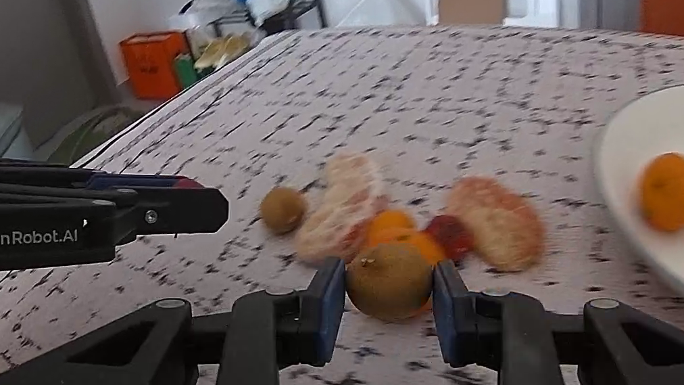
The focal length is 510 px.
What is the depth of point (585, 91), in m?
0.37
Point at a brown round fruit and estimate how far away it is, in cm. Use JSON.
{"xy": [282, 207], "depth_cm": 27.4}
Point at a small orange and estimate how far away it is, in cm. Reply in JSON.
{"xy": [672, 185], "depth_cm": 21.0}
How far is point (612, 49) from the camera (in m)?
0.43
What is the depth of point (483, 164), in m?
0.31
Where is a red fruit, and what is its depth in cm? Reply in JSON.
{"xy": [451, 234], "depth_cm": 23.8}
